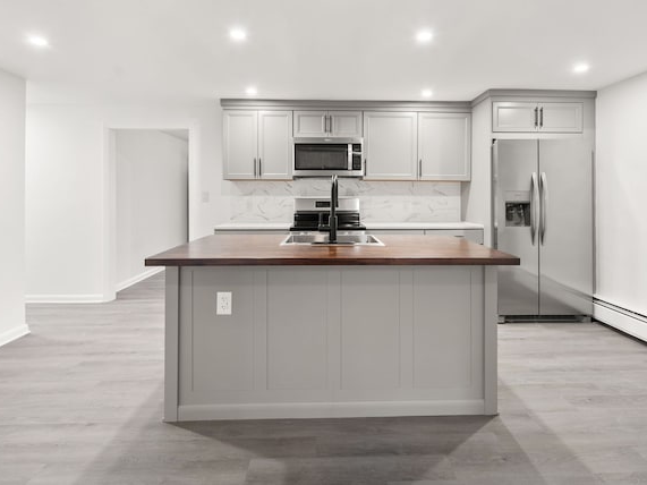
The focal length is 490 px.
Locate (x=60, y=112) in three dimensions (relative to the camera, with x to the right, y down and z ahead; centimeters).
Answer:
(-287, -142, 539)

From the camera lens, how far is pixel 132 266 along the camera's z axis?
669 centimetres

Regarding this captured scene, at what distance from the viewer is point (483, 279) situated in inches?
98.2

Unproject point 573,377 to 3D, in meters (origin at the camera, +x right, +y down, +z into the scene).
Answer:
(1.57, 0.85, 3.04)

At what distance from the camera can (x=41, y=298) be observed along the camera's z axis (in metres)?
5.44

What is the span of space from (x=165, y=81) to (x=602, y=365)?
4.14m

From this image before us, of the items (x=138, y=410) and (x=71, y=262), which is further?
(x=71, y=262)

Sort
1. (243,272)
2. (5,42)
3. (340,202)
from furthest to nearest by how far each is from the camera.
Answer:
1. (340,202)
2. (5,42)
3. (243,272)

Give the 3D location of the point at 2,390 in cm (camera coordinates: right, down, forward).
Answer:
(-186, 86, 286)

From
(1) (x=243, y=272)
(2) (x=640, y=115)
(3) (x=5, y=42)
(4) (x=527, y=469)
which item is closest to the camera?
(4) (x=527, y=469)

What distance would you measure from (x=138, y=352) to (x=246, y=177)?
2190mm

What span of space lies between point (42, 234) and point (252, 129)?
262 centimetres

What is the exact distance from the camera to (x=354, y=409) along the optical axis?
8.16ft

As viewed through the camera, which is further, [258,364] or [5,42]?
[5,42]

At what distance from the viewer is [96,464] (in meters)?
2.02

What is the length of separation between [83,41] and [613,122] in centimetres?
435

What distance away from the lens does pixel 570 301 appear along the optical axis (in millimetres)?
4533

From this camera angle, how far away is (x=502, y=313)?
4526mm

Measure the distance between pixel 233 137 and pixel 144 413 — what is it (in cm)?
321

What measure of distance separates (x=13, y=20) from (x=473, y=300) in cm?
315

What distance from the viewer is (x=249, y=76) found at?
4.18 meters

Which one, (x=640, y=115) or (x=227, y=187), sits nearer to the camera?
(x=640, y=115)

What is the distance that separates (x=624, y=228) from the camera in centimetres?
420
